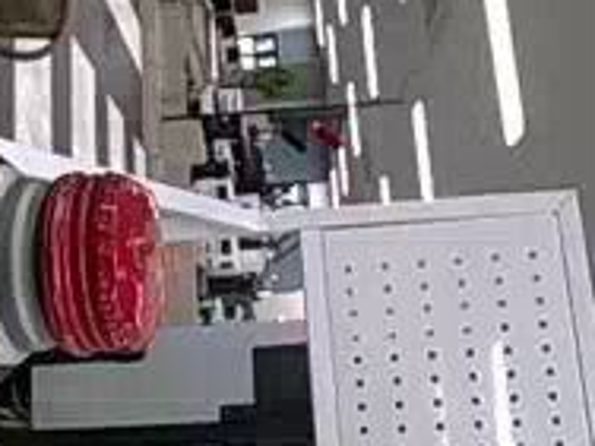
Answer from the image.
Question: Which one is closer up, point 109,102 or point 476,409? Answer in JSON.
Answer: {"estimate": "point 476,409"}

Question: Which one is closer up, point 511,371 or point 61,124? Answer in JSON.
Answer: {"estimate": "point 511,371"}

Question: Looking at this photo, would you say point 333,412 is nearer to the camera than point 87,90? Answer in JSON.
Answer: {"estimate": true}

Question: If I'm looking through this camera, how far away is point 242,340? (Unit: meters) Roughly is fine. Answer in JSON.
Answer: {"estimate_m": 2.2}

Question: Quick check: how far is point 242,340 from point 61,124? (Unit: meters) Roughly is fine. Answer in JSON.
Answer: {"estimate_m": 2.3}

Question: What's the straight distance from point 87,90 over to point 109,102? (Unit: meters) Roughly is fine. Answer in JSON.
Answer: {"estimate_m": 0.6}

